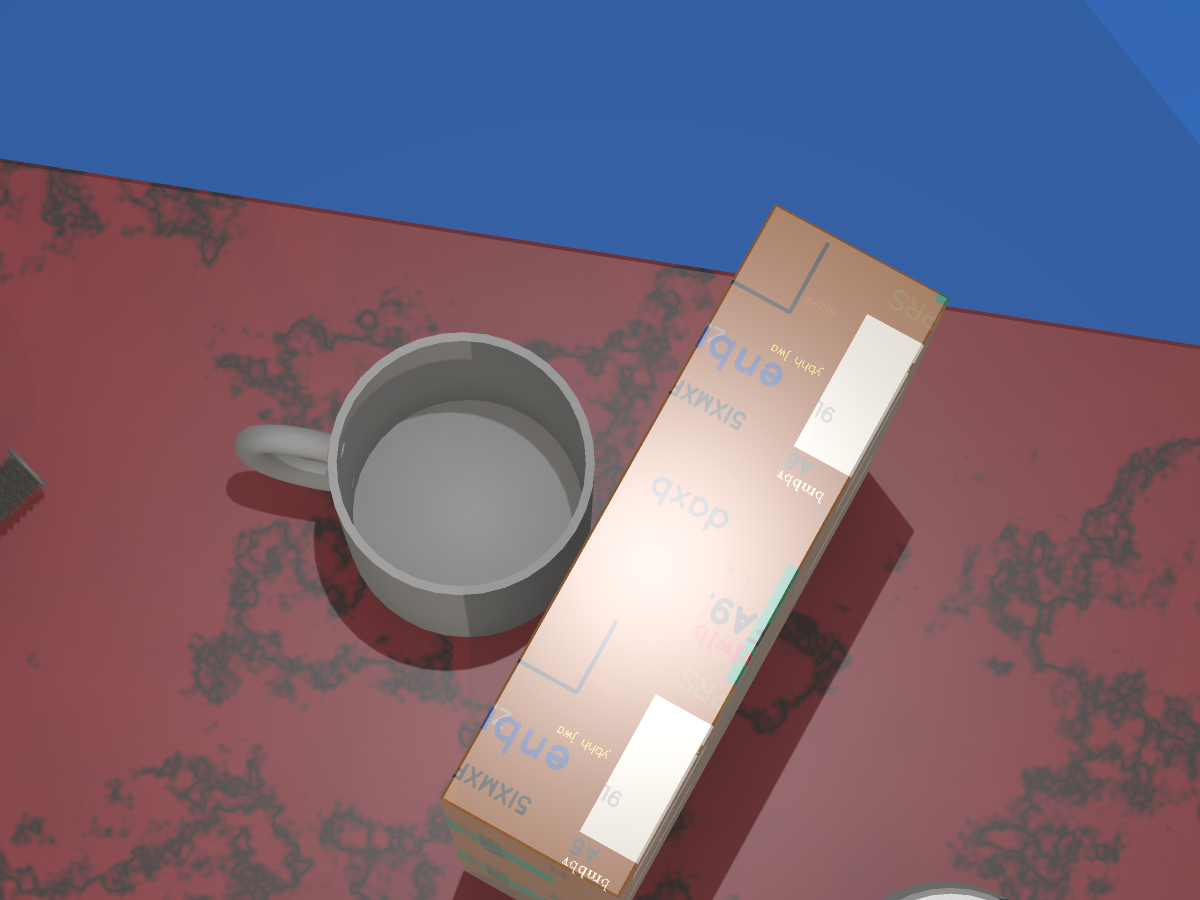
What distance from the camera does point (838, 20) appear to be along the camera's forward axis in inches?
82.28

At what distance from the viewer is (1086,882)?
1349 mm

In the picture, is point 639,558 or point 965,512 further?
point 965,512

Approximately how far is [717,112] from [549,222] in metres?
0.112

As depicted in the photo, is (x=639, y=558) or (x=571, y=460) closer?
(x=639, y=558)

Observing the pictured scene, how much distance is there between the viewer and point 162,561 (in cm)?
136.5

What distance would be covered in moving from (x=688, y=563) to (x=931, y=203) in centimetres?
102.2

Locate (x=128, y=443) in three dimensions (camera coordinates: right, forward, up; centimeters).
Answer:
(-17.2, 137.3, 0.2)

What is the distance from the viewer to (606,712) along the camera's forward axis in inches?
42.05

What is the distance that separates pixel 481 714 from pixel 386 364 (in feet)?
0.505

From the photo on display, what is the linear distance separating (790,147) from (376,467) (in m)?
0.752

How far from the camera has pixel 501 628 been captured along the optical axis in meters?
1.353

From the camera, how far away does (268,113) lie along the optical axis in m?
2.076

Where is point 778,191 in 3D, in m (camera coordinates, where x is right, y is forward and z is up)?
(0.098, 2.072, 0.142)

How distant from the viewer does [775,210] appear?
1.095m

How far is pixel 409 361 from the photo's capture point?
128.4cm

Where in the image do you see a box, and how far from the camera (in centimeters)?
[690,569], 107.6 centimeters

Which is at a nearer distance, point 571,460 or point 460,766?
point 460,766
